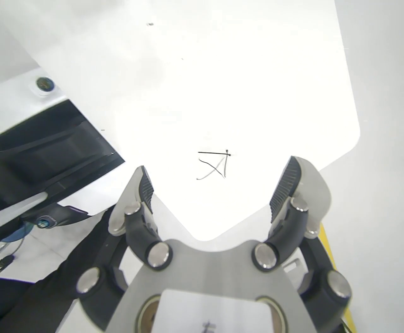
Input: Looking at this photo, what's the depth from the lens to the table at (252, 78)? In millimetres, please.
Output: 327 millimetres.
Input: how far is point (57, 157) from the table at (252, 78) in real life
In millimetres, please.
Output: 771 millimetres.
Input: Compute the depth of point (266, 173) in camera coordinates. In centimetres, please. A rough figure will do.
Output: 40 centimetres.
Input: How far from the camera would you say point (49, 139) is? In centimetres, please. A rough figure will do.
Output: 55 centimetres.
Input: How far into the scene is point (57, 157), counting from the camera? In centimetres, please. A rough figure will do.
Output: 56 centimetres.
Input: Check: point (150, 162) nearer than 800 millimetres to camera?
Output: Yes.
